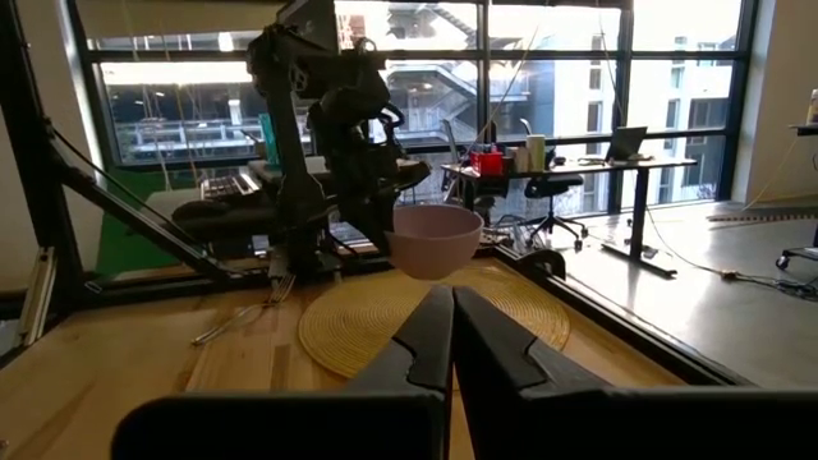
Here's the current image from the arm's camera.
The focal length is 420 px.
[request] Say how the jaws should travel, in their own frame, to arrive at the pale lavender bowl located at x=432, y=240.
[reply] Right 0.7 centimetres, then down 12.8 centimetres, then forward 36.4 centimetres
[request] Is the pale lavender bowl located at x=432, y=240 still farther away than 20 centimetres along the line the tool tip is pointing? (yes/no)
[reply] Yes
